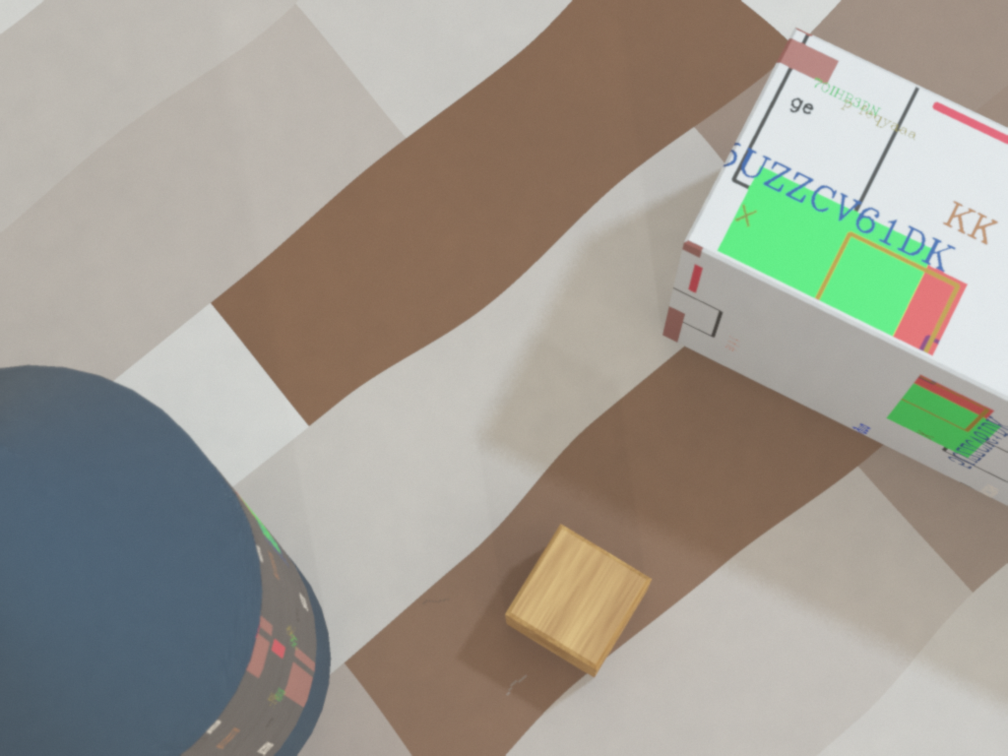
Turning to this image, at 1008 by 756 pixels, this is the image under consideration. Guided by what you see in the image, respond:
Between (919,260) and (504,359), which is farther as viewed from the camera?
(504,359)

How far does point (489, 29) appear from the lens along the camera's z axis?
0.627 meters

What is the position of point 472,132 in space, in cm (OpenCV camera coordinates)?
(-0.8, -6.6, 62.1)

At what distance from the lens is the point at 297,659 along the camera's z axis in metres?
0.514

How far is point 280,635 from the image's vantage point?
0.478m

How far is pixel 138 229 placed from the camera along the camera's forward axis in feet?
2.023

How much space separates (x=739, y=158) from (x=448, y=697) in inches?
6.41

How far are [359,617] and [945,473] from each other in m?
0.155

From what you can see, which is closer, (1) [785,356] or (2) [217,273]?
(1) [785,356]

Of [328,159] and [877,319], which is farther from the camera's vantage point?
[328,159]

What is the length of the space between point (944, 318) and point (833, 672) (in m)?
0.119

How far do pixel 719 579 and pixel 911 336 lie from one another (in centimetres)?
11.0

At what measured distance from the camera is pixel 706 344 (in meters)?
0.594

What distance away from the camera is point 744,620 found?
23.34 inches

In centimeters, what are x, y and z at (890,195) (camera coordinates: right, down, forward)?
(8.6, -4.1, 51.7)

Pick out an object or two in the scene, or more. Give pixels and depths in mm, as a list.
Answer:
- cube (577, 600): 568 mm

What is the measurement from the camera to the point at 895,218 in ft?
1.694

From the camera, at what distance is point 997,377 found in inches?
20.02
